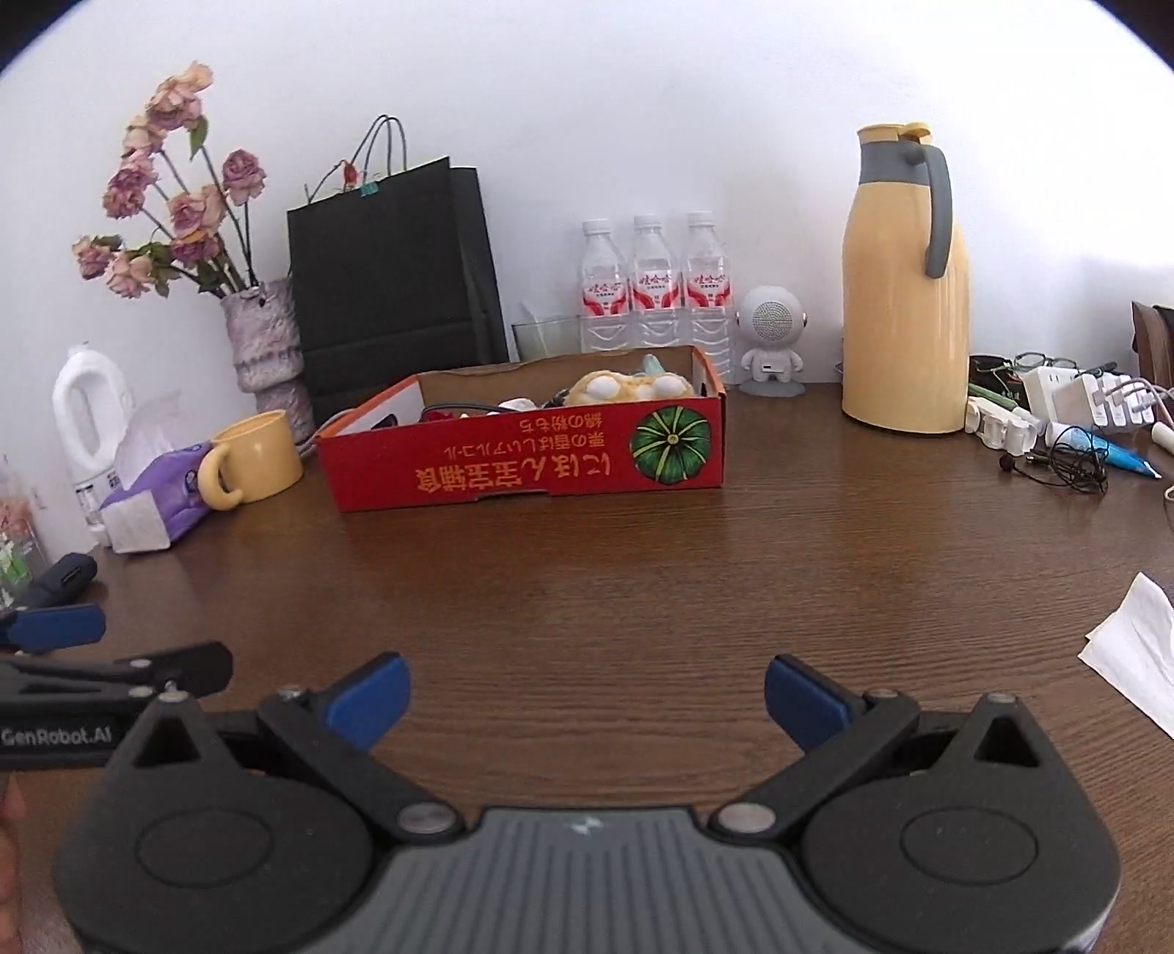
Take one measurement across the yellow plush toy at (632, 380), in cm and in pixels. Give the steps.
Physical size ≈ 8.4 cm
Opposite edges: (573, 385), (680, 376)
Apparent size = √((680 − 573)² + (385 − 376)²) = 107 px
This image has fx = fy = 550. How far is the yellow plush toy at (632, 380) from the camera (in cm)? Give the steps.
Depth = focal length × physical size / apparent size = 550 × 8.4 / 107 = 43.2 cm
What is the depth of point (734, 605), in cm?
27.2
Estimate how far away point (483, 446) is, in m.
0.40
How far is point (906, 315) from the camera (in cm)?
41.5
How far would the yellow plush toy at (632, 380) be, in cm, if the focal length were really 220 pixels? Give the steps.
Depth = focal length × physical size / apparent size = 220 × 8.4 / 107 = 17.3 cm
